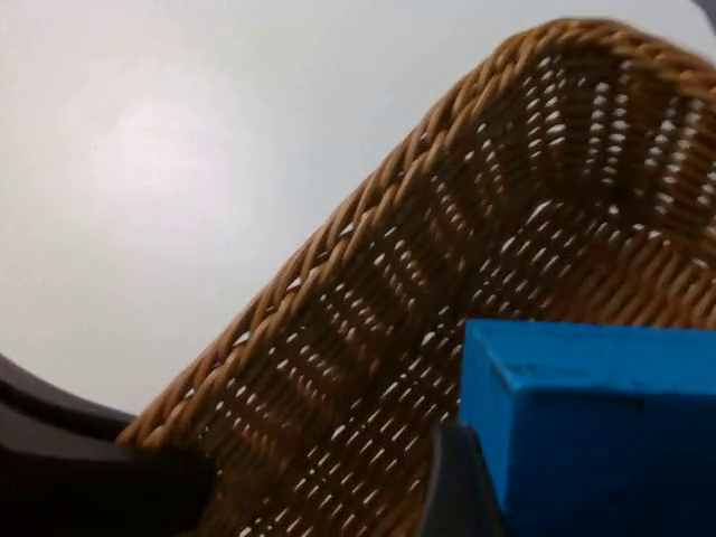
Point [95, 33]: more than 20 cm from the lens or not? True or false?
True.
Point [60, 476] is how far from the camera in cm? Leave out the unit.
17.0
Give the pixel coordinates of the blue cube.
[593, 430]
